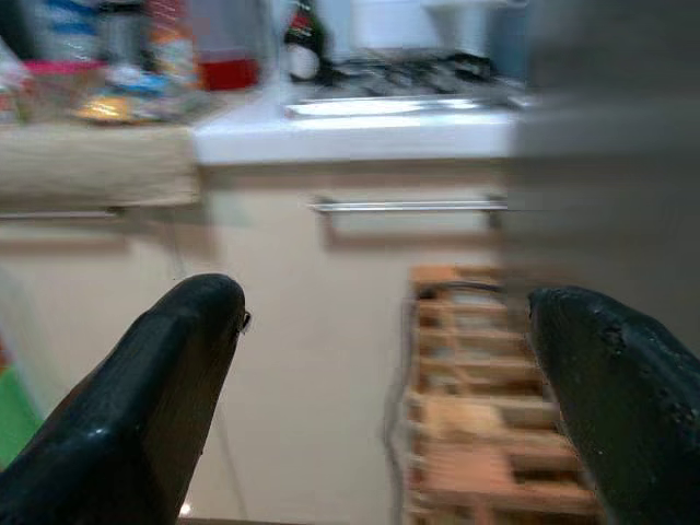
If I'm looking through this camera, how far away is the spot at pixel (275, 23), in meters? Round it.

0.91 meters

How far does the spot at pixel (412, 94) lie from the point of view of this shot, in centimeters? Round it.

51 centimeters

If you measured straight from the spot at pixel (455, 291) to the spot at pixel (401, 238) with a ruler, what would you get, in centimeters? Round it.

8 centimeters

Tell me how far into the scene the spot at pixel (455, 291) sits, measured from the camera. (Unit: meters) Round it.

0.48 meters

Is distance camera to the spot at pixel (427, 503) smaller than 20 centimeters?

No

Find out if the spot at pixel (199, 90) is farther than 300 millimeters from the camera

Yes

